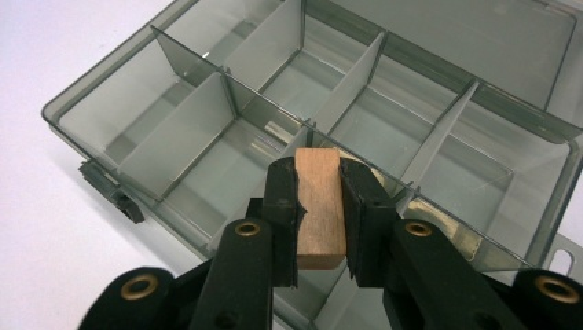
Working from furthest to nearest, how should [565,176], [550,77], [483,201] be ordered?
[550,77], [483,201], [565,176]

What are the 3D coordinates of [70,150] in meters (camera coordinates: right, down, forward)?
(-0.123, -0.008, 0.166)

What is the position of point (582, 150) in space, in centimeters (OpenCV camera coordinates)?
(11.9, -0.6, 12.1)

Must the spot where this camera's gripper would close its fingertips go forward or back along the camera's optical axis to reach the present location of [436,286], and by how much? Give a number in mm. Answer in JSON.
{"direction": "back", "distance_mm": 64}

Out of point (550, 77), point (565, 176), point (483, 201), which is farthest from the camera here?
point (550, 77)

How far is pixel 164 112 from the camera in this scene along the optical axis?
0.570 ft

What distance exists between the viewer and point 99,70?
0.135m

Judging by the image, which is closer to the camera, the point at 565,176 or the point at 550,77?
the point at 565,176

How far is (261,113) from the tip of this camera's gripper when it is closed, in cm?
5.0

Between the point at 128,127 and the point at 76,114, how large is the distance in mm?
36

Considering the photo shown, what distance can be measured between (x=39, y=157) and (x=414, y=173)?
0.195 m

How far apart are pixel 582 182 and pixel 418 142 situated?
8.7cm

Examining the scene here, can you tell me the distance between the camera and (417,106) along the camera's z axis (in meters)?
0.171

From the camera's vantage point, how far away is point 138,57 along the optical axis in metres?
0.148

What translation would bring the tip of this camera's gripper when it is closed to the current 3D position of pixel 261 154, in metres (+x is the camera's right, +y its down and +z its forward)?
(-0.025, -0.012, 0.051)

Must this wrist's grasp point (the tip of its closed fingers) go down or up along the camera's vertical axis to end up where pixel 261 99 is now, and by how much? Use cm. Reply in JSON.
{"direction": "up", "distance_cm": 3.5}

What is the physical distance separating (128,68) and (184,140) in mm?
47

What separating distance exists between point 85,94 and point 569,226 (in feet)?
0.789

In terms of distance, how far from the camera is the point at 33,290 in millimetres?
138

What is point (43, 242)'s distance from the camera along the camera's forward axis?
14.7 centimetres

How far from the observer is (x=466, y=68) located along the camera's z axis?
182 mm

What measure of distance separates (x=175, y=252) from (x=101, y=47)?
146 millimetres

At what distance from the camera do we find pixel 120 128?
16.5cm

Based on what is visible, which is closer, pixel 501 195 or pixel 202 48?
pixel 501 195

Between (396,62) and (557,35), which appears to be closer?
(396,62)

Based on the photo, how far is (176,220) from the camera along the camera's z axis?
146 millimetres

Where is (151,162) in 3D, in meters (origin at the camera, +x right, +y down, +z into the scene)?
(-0.061, -0.001, 0.130)
